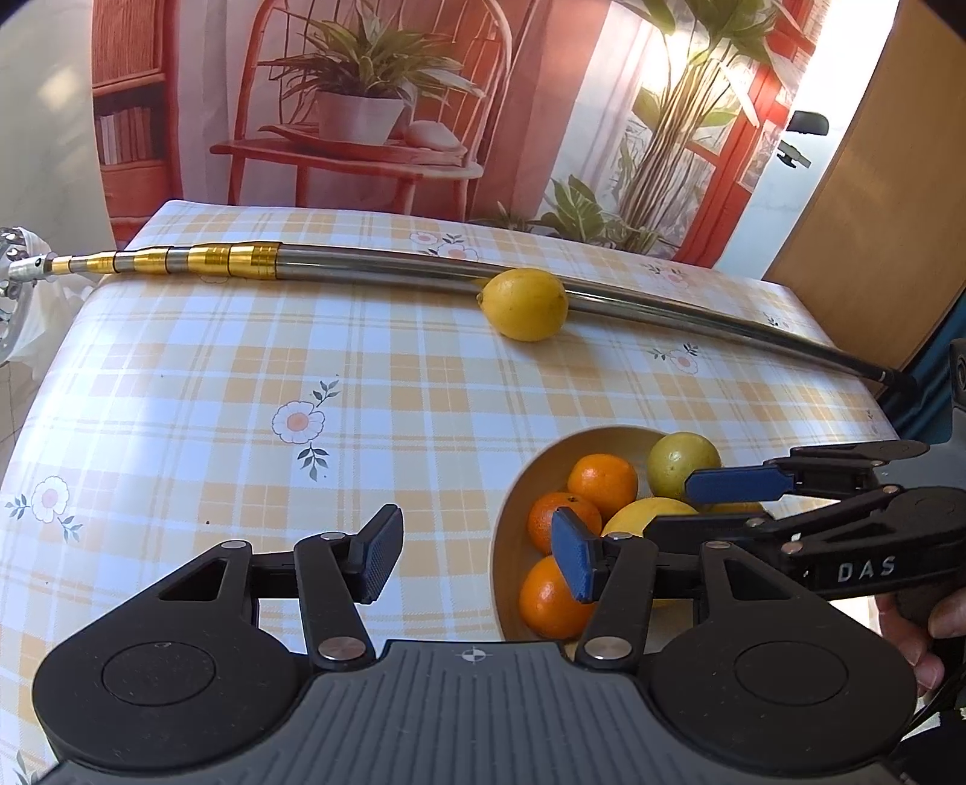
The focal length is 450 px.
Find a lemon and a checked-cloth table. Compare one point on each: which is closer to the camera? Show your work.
Lemon: pixel (524, 304), depth: about 30.4 cm
Checked-cloth table: pixel (181, 386), depth: about 24.3 cm
Compare the depths: 24.3 < 30.4
Closer to the camera: checked-cloth table
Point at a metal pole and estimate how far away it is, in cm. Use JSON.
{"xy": [374, 268], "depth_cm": 32.8}
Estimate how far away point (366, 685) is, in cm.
5.0
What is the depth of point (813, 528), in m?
0.117
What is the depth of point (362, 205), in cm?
70.6
